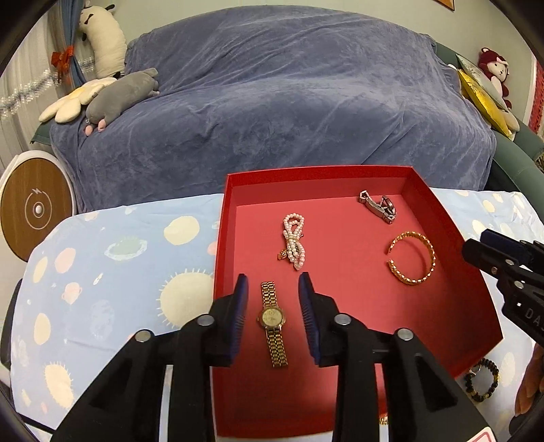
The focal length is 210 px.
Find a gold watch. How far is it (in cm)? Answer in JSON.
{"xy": [271, 318], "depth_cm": 16.4}
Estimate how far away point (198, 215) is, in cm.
25.7
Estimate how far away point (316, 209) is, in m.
0.250
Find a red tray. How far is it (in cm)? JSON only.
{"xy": [259, 399], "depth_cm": 12.4}
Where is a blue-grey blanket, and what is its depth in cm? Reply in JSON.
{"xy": [259, 86], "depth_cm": 66.9}
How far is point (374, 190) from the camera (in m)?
0.255
